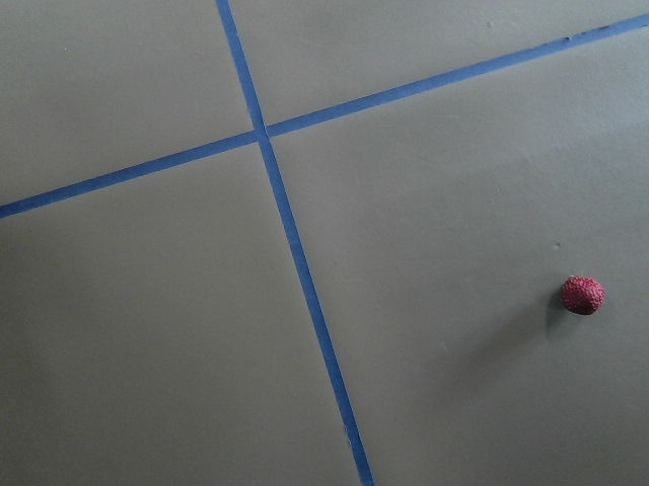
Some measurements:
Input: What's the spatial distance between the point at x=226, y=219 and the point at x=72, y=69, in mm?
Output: 175 mm.
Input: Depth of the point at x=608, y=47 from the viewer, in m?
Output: 0.388 m.
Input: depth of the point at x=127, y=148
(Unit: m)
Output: 0.382 m.
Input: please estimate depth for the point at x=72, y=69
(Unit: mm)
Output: 383 mm.
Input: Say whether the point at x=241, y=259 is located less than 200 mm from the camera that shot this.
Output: No.
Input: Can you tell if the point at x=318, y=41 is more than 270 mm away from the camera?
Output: Yes.
